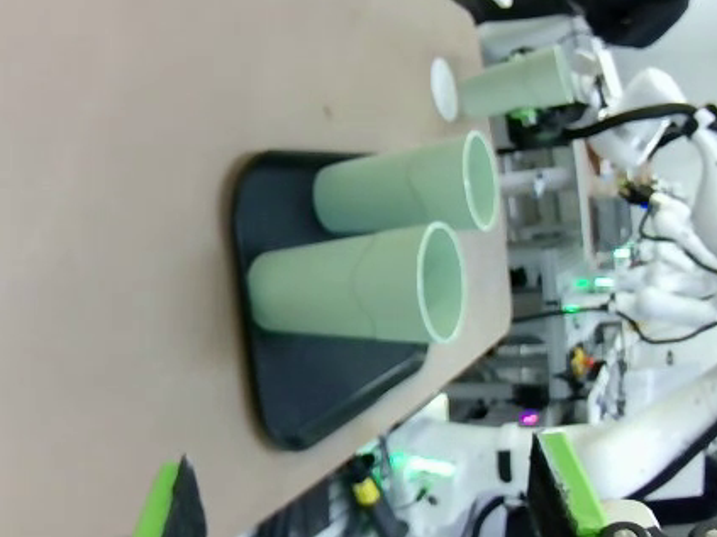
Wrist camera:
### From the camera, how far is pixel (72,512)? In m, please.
0.352m

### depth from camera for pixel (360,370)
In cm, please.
66.4cm

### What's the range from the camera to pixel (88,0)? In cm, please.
40.5cm

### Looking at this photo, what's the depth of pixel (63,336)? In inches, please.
14.4in

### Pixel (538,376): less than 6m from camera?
Yes

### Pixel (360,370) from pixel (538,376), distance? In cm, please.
210.2cm

